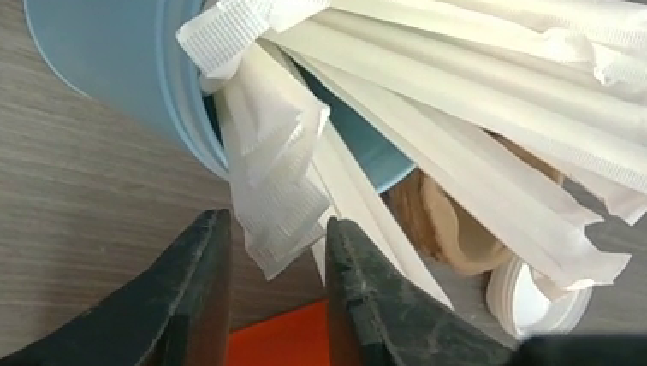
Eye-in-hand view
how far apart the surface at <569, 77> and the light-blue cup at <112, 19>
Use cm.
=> 13.9
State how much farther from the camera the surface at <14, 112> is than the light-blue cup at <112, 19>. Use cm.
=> 9.0
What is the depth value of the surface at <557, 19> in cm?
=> 21.2
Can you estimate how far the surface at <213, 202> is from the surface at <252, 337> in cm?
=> 8.6
